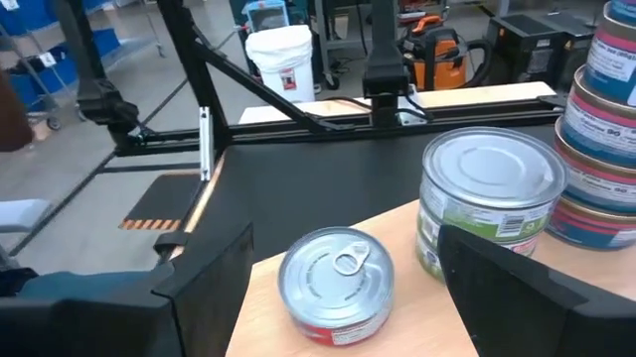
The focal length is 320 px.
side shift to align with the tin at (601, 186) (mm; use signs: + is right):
+185
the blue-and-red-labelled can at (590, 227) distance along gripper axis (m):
0.117
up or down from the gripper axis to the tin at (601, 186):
down
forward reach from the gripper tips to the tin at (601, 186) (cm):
10.8
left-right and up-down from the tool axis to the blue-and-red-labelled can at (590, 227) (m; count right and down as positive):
+0.195, +0.062
